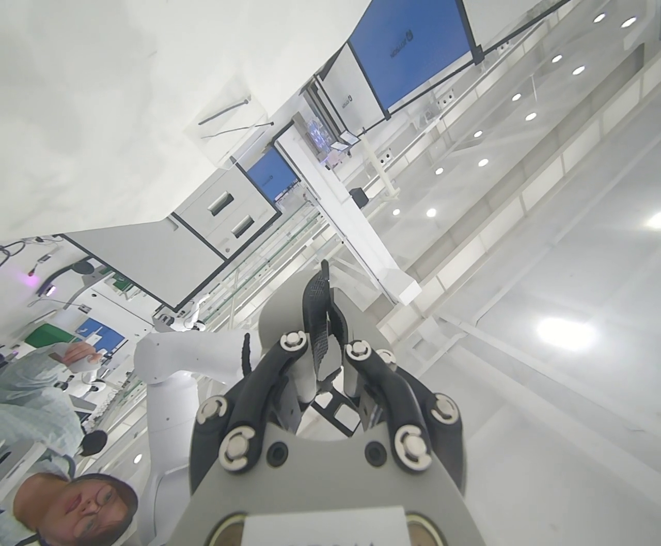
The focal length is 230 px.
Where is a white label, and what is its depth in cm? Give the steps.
Position in the image: (373, 526)
Edges: (244, 526), (406, 526)
Apparent span = 406 - 244 = 162 px
Physical span ≈ 3.4 cm
Depth = focal length · physical span / apparent span = 230 · 3.4 / 162 = 4.8 cm
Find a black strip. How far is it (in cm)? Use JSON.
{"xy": [384, 110], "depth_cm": 241.9}
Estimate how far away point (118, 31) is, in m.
0.115
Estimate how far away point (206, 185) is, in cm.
91.2
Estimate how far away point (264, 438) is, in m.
0.065
